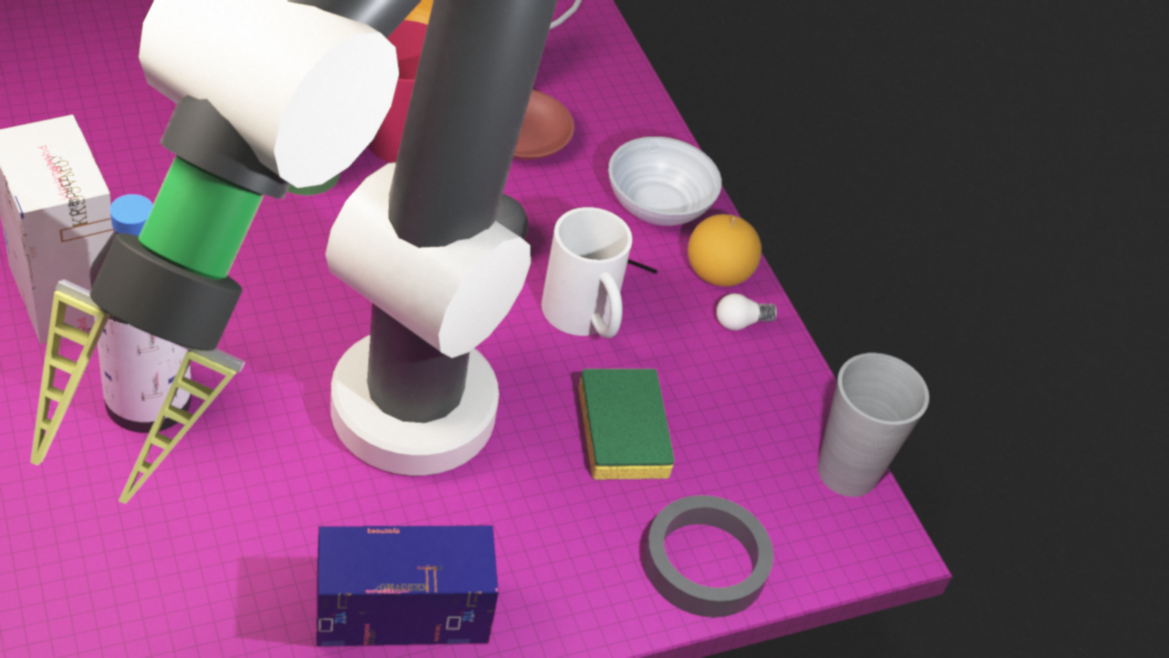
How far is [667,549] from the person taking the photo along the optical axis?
4.281 ft

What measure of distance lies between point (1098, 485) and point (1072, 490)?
0.154 feet

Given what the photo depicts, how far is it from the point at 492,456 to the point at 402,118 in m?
0.356

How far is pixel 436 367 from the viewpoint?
4.145 feet

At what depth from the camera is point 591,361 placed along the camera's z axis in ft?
4.685

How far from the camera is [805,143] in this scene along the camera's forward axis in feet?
9.955

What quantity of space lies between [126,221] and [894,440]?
61.3 cm

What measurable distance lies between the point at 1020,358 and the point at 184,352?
1798mm

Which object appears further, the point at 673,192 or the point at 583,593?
the point at 673,192

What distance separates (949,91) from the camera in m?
3.201

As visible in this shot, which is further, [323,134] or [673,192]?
[673,192]

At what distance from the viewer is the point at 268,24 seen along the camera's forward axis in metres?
0.933

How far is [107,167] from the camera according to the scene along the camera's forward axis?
1503 millimetres

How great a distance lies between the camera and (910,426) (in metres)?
1.292

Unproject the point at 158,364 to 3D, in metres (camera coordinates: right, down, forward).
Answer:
(-0.327, 0.027, 1.253)

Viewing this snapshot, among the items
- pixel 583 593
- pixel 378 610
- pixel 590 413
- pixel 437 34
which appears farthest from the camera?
pixel 590 413

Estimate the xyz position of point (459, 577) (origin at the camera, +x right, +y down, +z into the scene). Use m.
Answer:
(-0.090, 0.179, 1.176)

